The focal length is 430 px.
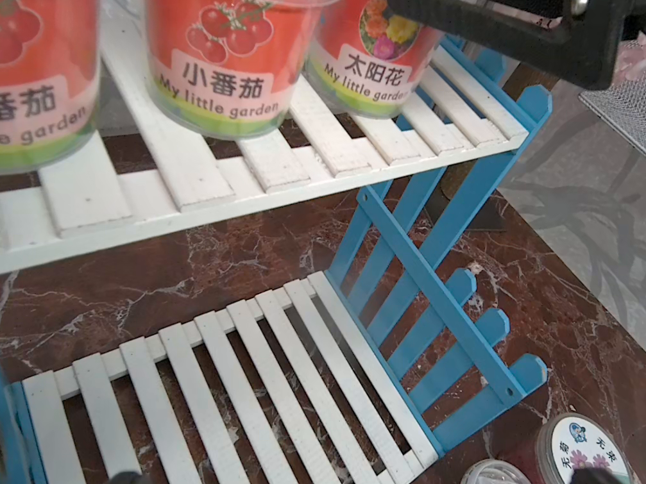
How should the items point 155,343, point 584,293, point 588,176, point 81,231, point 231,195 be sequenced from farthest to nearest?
1. point 588,176
2. point 584,293
3. point 155,343
4. point 231,195
5. point 81,231

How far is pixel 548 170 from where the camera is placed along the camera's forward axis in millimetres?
715

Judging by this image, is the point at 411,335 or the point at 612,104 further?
the point at 612,104

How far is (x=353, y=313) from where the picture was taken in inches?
17.82

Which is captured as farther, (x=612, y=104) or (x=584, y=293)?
(x=584, y=293)

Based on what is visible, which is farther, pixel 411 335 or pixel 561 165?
pixel 561 165

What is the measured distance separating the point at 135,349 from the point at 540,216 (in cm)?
67.2

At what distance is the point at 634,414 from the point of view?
0.51 m

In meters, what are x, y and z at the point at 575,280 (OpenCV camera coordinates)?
(0.393, 0.056, 0.637)

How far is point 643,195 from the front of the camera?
60.9 cm

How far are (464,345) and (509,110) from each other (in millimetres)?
167

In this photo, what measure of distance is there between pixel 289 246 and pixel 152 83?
36.1 centimetres

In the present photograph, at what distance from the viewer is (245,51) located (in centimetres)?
13.7

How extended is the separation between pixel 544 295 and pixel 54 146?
616 mm

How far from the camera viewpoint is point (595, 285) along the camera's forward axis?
2.264 ft

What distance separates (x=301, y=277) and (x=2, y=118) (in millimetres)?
385

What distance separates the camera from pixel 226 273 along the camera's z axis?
1.524 ft

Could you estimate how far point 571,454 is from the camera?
0.34 m

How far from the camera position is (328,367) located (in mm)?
427

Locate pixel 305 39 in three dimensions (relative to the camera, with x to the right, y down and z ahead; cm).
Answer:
(-0.5, -6.3, 14.6)

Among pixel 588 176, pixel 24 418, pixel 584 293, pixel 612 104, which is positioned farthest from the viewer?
pixel 588 176

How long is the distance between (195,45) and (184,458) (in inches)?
11.50

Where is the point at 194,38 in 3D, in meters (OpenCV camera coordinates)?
(-0.038, -0.057, 0.135)
